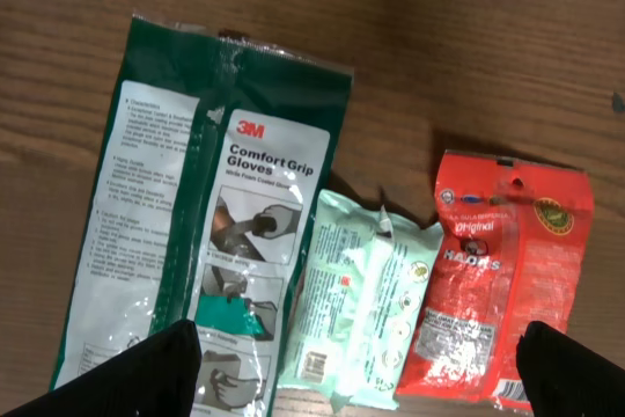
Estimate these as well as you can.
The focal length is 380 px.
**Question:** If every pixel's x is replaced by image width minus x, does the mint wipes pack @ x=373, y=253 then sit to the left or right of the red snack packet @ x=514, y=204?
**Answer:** Right.

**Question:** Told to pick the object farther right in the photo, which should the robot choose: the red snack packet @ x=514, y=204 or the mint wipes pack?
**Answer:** The red snack packet.

